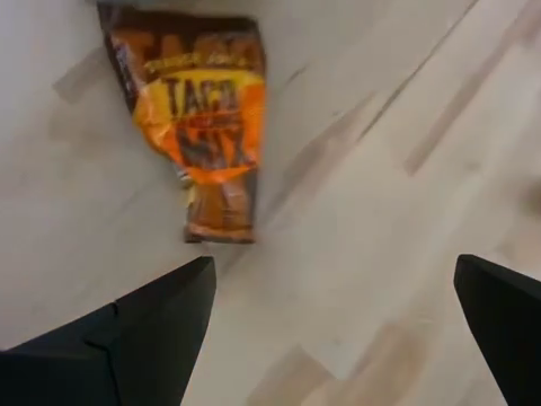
Compared with the jaws, is the orange taco-seasoning packet on the left or the right?
left
Where does the orange taco-seasoning packet lie vertically with respect to the gripper's line of approach, according to the wrist camera (cm)?
up: 6.3 centimeters
How far forward of the tool tip is the orange taco-seasoning packet, along the tool axis (cm)?
9.0 centimeters
